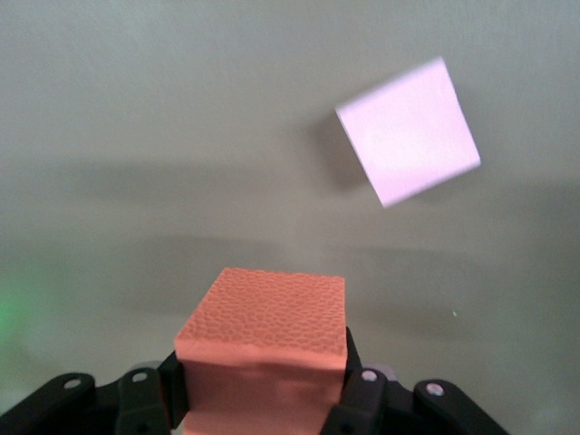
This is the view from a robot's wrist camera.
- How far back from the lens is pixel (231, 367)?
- 11.7 cm
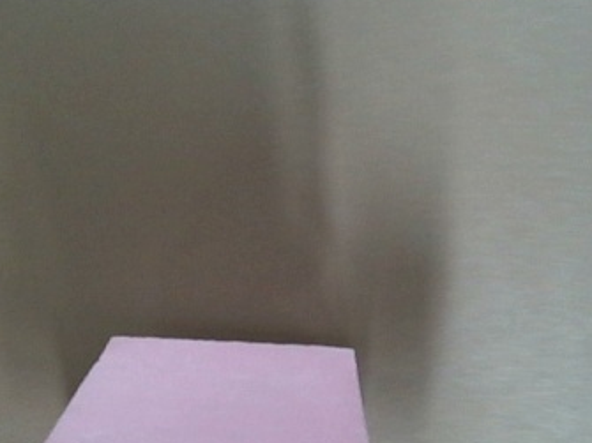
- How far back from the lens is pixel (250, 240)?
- 16.6 cm
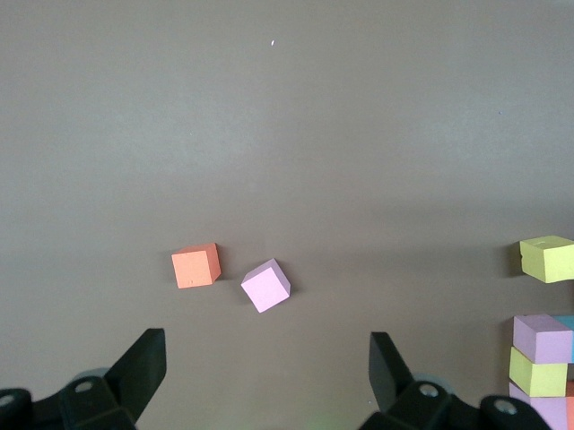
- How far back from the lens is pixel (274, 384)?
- 67.5 cm
